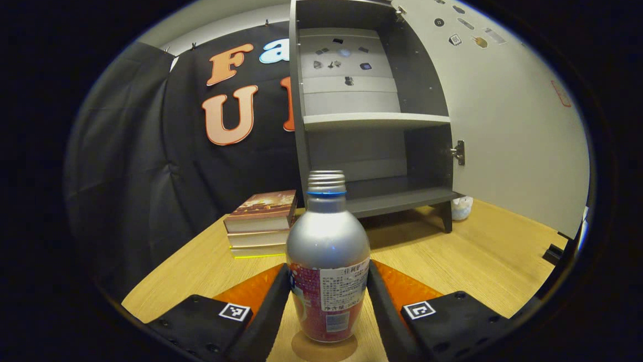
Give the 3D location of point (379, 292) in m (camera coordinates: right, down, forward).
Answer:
(0.036, 0.080, 0.086)

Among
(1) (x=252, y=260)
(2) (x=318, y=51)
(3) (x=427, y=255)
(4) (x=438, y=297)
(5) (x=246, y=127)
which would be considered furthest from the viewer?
(5) (x=246, y=127)

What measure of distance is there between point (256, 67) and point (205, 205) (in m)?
0.91

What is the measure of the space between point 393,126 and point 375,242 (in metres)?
0.37

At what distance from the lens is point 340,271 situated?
0.10 m

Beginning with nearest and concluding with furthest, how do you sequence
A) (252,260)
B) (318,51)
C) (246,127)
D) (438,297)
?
1. (438,297)
2. (252,260)
3. (318,51)
4. (246,127)

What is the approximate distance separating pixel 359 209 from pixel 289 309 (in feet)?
0.83

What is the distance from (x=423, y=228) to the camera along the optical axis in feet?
1.46

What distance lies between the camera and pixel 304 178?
1.067 ft

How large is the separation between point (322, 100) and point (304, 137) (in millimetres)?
359

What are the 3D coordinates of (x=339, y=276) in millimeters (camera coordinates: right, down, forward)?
(11, 69, 97)

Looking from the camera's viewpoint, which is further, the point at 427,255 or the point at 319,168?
the point at 319,168

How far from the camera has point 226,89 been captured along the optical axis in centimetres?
71.1

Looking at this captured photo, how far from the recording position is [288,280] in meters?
0.12

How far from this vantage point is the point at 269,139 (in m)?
0.76

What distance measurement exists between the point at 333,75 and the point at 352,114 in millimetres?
409

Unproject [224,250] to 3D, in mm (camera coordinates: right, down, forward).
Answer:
(-291, 233, 433)

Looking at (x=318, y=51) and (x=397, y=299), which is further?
(x=318, y=51)

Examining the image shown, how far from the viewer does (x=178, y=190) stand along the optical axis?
0.72 metres

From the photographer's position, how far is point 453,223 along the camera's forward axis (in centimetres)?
42.7

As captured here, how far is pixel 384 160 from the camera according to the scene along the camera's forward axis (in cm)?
60.5

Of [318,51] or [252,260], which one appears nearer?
[252,260]

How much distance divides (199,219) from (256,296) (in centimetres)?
98.9
